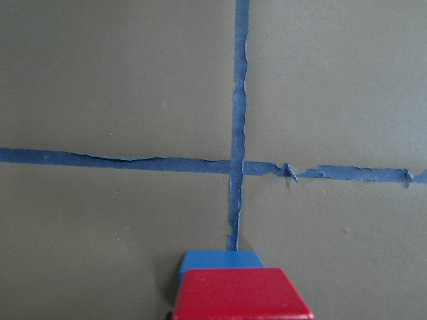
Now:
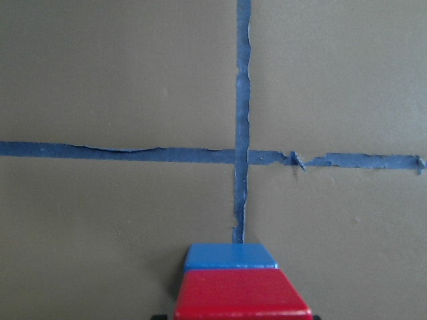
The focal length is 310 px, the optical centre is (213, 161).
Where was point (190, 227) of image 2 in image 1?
[186, 234]
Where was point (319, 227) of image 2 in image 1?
[311, 236]
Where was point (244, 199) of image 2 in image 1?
[239, 207]
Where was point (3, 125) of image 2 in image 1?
[9, 133]
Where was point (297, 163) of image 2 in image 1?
[290, 175]
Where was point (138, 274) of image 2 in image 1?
[135, 279]
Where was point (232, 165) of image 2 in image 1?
[228, 175]
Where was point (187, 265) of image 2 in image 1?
[182, 271]
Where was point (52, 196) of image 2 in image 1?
[54, 202]
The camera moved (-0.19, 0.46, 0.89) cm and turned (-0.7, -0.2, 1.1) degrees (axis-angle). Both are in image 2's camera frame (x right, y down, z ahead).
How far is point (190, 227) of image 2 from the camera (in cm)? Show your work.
In image 1: (186, 234)
Lens distortion: small
With the camera's turn undone = (186, 234) rotated by (0.7, 0.2, -1.1) degrees = (189, 230)
Disparity in y = 230 - 227 = 3 px, too small to triangulate
Depth by eye: about 20.9 cm
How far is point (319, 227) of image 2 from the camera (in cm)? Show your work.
In image 1: (311, 236)
Lens distortion: small
With the camera's turn undone = (311, 236) rotated by (0.7, 0.2, -1.1) degrees = (313, 230)
Disparity in x = 313 - 319 = -6 px, too small to triangulate
Depth by eye: about 21.2 cm
